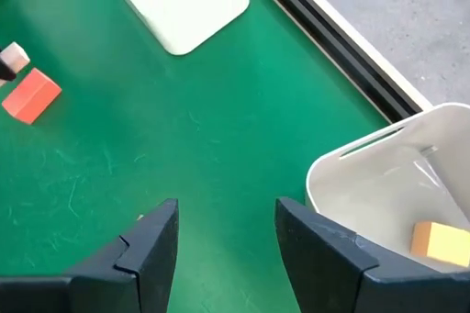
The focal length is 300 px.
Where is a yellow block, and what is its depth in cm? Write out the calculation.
Location: (442, 242)
Endpoints: (438, 261), (446, 225)
Size in the image = √((446 - 438)² + (261 - 225)²) = 37 px
Physical size ≈ 3.0 cm
Depth = focal length · physical size / size in the image = 300 · 3.0 / 37 = 24.3 cm
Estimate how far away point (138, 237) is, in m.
0.075
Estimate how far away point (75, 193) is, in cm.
35.0
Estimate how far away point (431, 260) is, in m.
0.260
